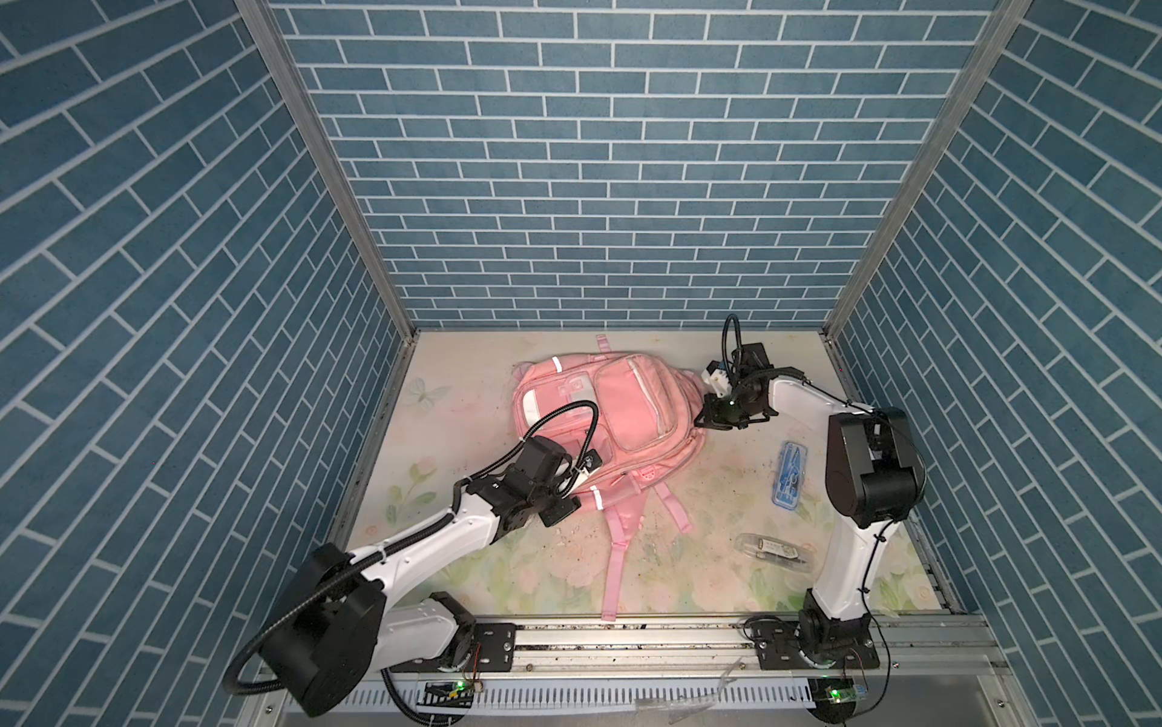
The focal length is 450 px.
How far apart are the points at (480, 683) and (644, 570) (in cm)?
32.5
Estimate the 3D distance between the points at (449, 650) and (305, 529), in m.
0.41
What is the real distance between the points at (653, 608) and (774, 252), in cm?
83.4
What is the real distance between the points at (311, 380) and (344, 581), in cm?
57.6
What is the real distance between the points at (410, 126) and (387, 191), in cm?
16.2
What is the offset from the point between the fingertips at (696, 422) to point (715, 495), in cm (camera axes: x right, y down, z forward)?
2.6, 14.7, -5.7
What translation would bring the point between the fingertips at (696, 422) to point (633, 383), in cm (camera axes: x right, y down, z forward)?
-14.0, -8.8, -0.1
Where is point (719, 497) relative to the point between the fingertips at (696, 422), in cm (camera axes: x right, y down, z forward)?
3.5, 15.0, -6.0
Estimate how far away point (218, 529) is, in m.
0.65
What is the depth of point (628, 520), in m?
0.88
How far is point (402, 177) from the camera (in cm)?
93.2
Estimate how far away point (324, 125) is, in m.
0.85
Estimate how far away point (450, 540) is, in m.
0.52
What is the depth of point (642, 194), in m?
0.96
